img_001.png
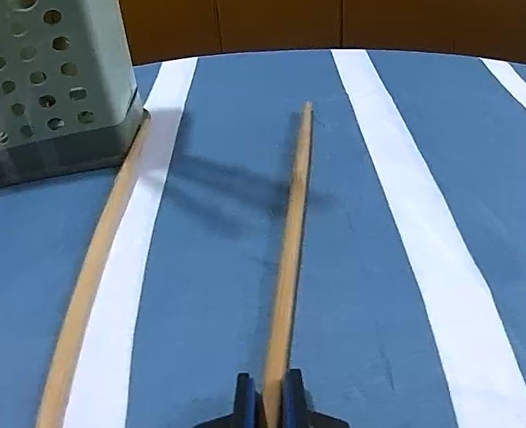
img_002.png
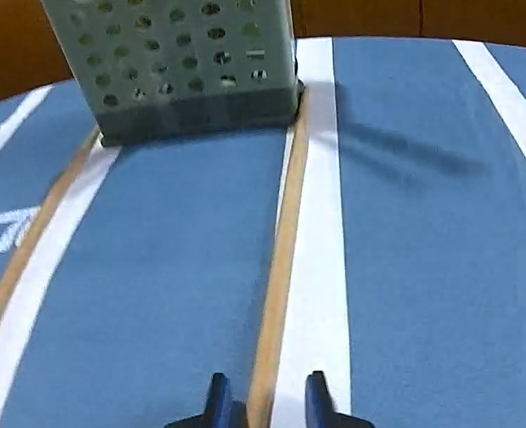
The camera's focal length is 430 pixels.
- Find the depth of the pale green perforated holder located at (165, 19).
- 8.1 in
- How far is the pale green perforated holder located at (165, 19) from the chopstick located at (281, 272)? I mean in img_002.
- 5.6 in
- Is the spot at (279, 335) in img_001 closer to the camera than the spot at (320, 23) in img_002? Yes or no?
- yes
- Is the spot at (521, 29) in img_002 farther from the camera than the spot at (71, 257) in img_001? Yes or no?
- yes
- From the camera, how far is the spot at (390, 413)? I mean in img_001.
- 4.6 in
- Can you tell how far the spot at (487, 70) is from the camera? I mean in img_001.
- 12.1 in
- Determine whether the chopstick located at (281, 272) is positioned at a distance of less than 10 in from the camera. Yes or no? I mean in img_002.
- yes
